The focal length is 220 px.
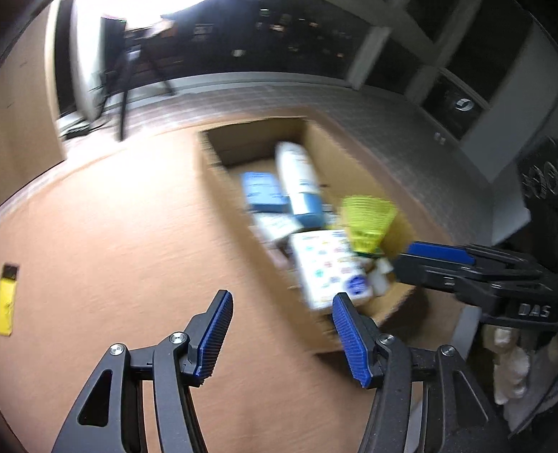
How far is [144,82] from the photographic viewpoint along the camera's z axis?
352 mm

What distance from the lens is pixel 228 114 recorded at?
1.260ft

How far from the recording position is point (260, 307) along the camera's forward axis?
201 millimetres

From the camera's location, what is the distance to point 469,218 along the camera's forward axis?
46.8 centimetres

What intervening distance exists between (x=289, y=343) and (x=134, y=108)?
0.504 metres

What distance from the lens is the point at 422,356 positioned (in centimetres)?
6.0

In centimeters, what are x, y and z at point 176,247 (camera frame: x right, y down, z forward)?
(-10.7, 2.1, 21.2)

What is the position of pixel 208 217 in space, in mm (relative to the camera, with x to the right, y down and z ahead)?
(-81, -11, 243)

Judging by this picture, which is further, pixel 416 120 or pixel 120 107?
pixel 416 120

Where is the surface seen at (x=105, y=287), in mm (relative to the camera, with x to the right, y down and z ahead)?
(-175, 59, 163)

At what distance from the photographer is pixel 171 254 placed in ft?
0.677

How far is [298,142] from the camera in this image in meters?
0.334

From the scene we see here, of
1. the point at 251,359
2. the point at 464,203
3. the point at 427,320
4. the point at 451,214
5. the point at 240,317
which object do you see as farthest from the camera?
the point at 464,203

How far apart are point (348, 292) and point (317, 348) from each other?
0.060m

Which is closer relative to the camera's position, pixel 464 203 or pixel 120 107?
pixel 120 107

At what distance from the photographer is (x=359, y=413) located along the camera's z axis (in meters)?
0.155

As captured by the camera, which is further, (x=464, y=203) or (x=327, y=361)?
(x=464, y=203)

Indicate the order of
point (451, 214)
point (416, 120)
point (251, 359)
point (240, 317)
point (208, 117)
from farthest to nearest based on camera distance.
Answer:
point (416, 120) → point (451, 214) → point (208, 117) → point (240, 317) → point (251, 359)

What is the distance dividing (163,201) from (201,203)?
4.9cm

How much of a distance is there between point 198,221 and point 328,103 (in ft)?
1.763

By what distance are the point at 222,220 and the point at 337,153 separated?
0.593ft

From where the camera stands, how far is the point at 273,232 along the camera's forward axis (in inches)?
8.78

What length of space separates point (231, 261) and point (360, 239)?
14.3cm
